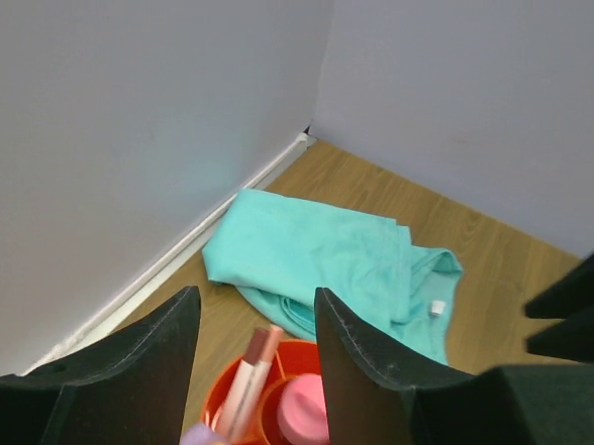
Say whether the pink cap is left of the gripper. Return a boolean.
false

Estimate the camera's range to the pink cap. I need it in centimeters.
25.3 cm

